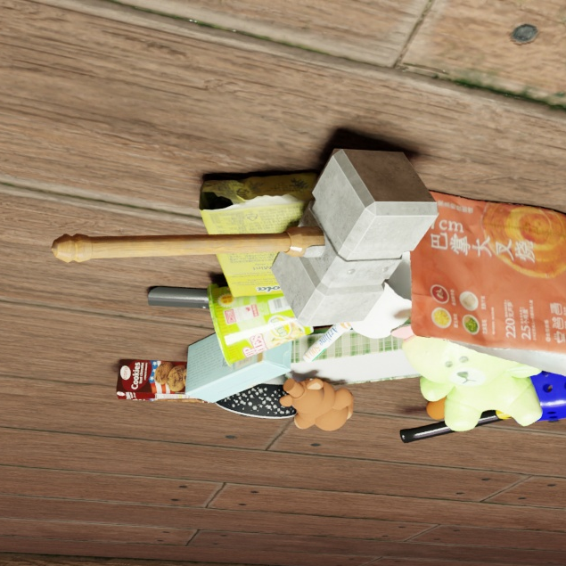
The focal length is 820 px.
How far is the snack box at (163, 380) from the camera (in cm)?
120.8
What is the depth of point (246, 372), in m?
1.075
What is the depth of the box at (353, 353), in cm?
112.8
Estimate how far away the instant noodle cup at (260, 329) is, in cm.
96.2
